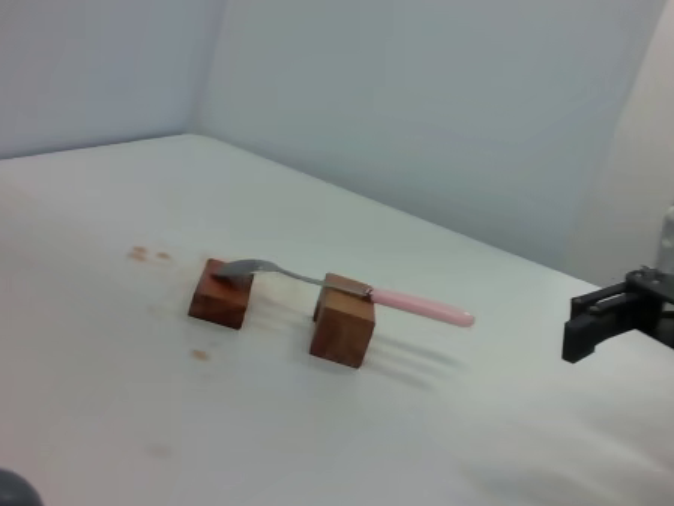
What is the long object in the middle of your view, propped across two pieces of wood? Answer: It is a piece of cutlery that looks like a spoon.
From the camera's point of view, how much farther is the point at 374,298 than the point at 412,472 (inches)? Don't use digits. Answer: four inches
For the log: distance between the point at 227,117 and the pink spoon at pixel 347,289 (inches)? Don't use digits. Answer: eighteen inches
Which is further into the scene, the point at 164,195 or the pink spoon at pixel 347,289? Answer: the point at 164,195
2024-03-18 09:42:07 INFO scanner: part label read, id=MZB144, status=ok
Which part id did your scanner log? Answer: MZB144
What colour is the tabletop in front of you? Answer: The tabletop is white.
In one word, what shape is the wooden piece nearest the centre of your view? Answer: Cube
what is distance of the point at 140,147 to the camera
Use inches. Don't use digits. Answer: thirty-two inches
